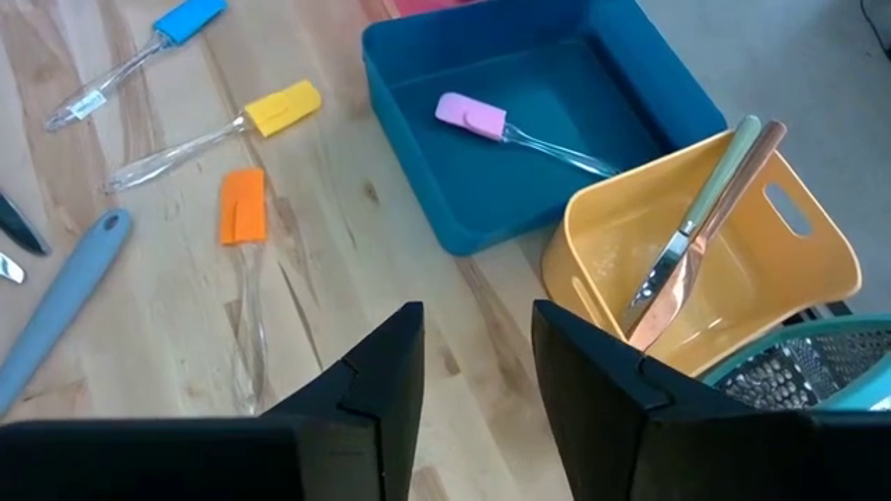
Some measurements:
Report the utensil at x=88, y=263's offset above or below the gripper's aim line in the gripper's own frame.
Down 0.057 meters.
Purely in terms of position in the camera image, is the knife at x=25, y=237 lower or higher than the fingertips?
Higher.
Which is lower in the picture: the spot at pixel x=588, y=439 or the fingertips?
The spot at pixel x=588, y=439.
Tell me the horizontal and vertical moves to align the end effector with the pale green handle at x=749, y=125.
Right 0.218 meters; up 0.023 meters.
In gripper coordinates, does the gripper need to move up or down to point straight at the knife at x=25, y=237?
Down.
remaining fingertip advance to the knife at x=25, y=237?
0.186 meters.
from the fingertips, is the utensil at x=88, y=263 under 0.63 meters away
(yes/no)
Yes.
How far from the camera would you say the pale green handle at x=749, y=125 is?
0.336 meters.
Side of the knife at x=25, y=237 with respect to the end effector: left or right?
Left.
